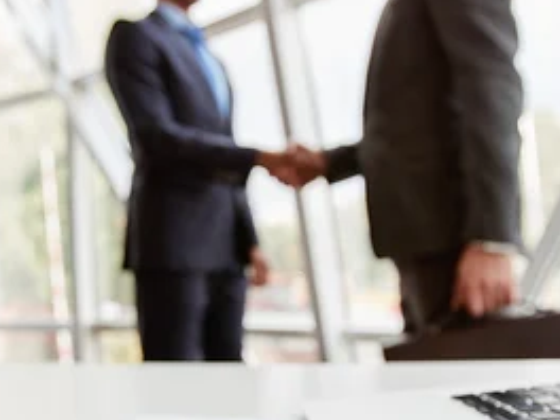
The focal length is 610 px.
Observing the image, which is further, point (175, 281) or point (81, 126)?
point (81, 126)

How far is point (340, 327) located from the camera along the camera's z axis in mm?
2919

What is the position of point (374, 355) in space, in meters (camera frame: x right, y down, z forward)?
(0.45, 0.70, 2.94)

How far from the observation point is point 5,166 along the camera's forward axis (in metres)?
4.20

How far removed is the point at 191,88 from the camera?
6.06 feet

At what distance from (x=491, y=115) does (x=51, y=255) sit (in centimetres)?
340

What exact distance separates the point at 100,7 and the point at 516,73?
300cm

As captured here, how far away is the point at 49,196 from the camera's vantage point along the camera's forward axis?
4.04 meters

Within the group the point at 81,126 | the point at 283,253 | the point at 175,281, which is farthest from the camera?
the point at 81,126

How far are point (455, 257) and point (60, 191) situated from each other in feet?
10.5

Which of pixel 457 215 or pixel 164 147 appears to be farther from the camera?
pixel 164 147

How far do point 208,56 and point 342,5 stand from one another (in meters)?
0.98

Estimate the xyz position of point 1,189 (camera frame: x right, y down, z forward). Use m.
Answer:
(-1.98, -0.14, 4.24)

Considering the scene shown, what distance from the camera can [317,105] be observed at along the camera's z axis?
9.57ft

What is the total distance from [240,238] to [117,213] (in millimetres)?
2258

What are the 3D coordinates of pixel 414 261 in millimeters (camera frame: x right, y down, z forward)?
(304, 123, 1426)

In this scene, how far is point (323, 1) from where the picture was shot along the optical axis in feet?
9.05

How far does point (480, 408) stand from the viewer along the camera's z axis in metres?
0.57

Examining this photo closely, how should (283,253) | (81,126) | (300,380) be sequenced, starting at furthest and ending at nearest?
(81,126) > (283,253) > (300,380)

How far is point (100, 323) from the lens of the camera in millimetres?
3877

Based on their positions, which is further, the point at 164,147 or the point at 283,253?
the point at 283,253

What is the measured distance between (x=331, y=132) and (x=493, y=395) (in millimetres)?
2390

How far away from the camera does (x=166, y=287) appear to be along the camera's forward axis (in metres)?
1.71
